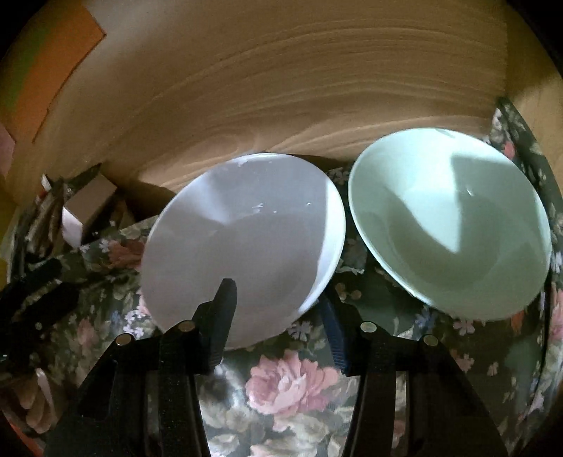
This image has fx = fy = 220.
[request] the depth at pixel (179, 297)? Report lengths in mm. Format: JSON
[reply] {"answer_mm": 142}
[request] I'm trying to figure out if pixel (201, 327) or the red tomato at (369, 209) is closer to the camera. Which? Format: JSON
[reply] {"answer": null}
[request] From where this photo was taken, how far away is the dark cloth at (289, 383)? Report lengths in mm. Format: JSON
[reply] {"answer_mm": 110}
